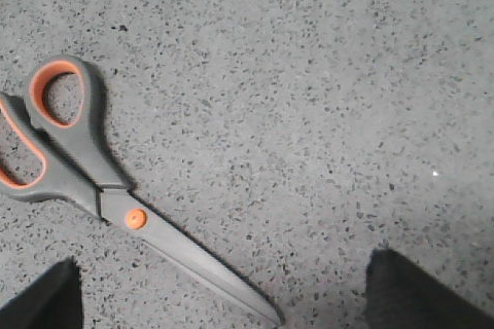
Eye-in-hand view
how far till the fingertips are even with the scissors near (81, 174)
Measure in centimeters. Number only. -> 13.7
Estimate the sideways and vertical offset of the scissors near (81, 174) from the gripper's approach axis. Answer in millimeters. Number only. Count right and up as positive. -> -72, -27
